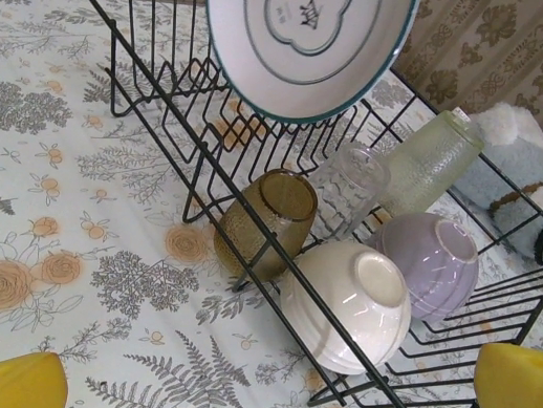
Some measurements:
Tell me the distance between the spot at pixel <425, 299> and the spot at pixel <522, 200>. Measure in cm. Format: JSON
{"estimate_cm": 29.1}

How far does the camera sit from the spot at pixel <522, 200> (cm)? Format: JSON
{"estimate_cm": 56.5}

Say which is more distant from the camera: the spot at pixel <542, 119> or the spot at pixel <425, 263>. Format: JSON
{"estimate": "spot at pixel <542, 119>"}

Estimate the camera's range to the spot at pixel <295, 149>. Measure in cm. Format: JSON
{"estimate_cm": 52.8}

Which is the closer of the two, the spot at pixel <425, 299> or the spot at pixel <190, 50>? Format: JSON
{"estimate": "spot at pixel <425, 299>"}

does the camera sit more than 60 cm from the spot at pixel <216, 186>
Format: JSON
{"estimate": false}

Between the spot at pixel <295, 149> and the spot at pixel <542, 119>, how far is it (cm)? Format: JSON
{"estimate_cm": 47.9}

